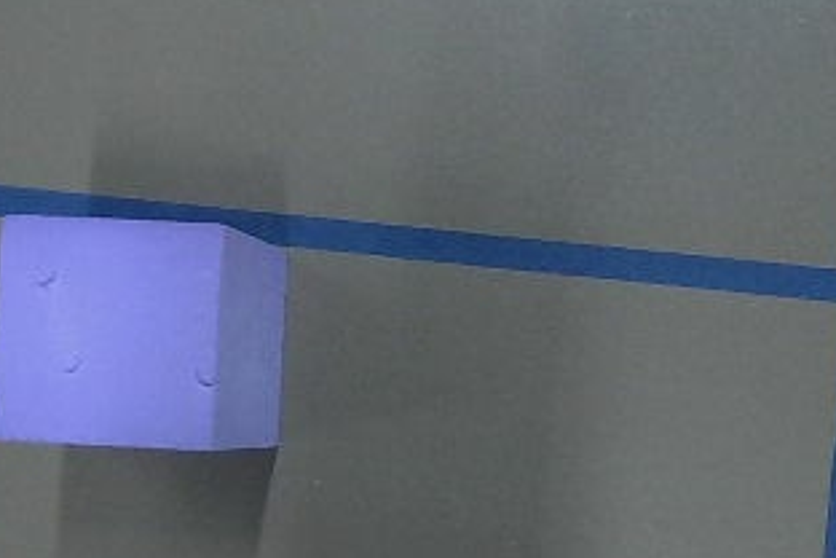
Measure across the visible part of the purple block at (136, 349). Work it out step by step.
Real size ≈ 6.0 cm
Opposite edges: (131, 447), (143, 222)
Size in pixels = √((143 − 131)² + (447 − 222)²) = 225 px
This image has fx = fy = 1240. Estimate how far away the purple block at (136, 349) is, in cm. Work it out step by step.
Depth = focal length × real size / size in pixels = 1240 × 6.0 / 225 = 33.1 cm
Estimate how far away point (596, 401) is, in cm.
38.0
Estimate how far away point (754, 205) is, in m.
0.380
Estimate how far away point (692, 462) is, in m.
0.377
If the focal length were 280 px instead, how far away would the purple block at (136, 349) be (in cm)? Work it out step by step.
Depth = focal length × real size / size in pixels = 280 × 6.0 / 225 = 7.5 cm
